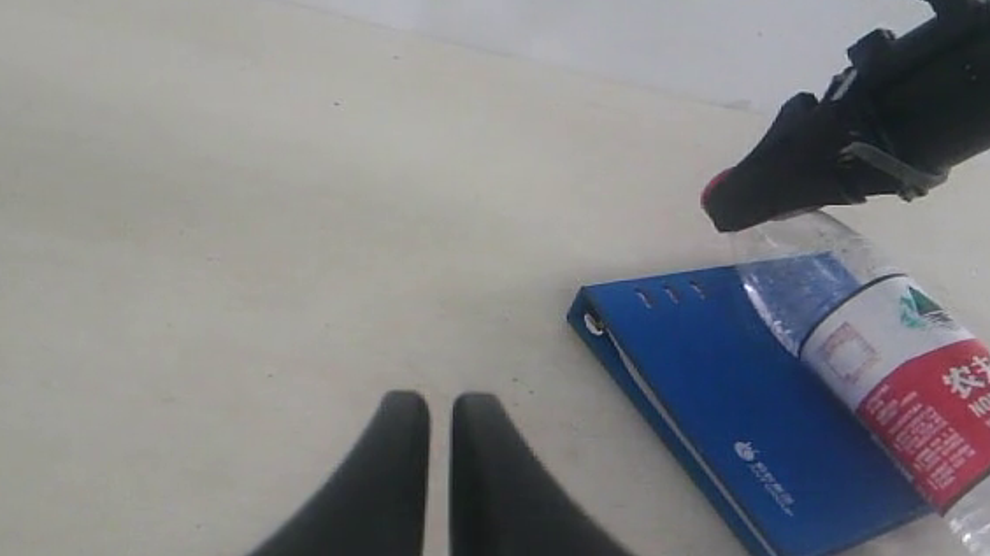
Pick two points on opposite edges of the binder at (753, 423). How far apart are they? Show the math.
Actual size ≈ 15.4 cm
Opposite edges: (638, 279), (852, 546)
Size in pixels = √((852 - 638)² + (546 - 279)²) = 342 px
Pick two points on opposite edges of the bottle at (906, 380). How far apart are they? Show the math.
Actual size ≈ 5.5 cm
Opposite edges: (862, 422), (964, 328)
Size in pixels = √((964 - 862)² + (422 - 328)²) = 139 px
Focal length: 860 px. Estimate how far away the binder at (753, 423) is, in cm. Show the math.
Depth = focal length · actual size / size in pixels = 860 · 15.4 / 342 = 38.7 cm
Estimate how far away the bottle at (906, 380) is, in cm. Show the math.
Depth = focal length · actual size / size in pixels = 860 · 5.5 / 139 = 34.0 cm
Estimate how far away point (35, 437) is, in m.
0.30
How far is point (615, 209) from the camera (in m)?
0.55
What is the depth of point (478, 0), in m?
0.66
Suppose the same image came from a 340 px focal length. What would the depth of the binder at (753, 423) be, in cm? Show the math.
Depth = focal length · actual size / size in pixels = 340 · 15.4 / 342 = 15.3 cm
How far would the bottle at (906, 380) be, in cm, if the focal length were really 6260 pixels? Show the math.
Depth = focal length · actual size / size in pixels = 6260 · 5.5 / 139 = 247.7 cm
